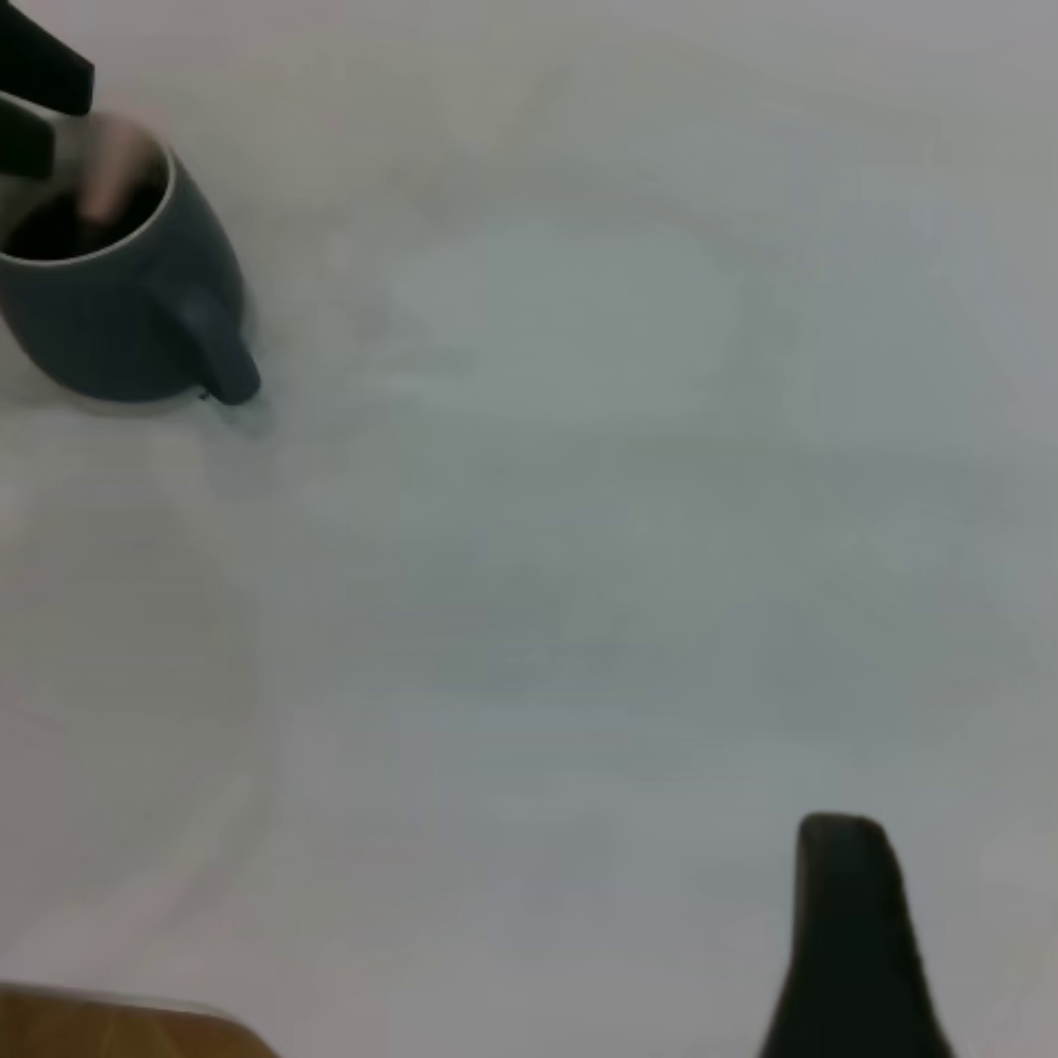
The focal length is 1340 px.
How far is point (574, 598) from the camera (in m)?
0.543
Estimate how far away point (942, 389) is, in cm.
59.9
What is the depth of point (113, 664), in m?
0.525
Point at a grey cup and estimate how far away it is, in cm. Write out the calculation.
Location: (131, 320)
Edge pixels: (13, 332), (220, 228)
Size in the image = √((220 - 13)² + (332 - 228)²) = 232 px
Physical size ≈ 9.3 cm
Depth = focal length · physical size / size in the image = 1340 · 9.3 / 232 = 53.7 cm
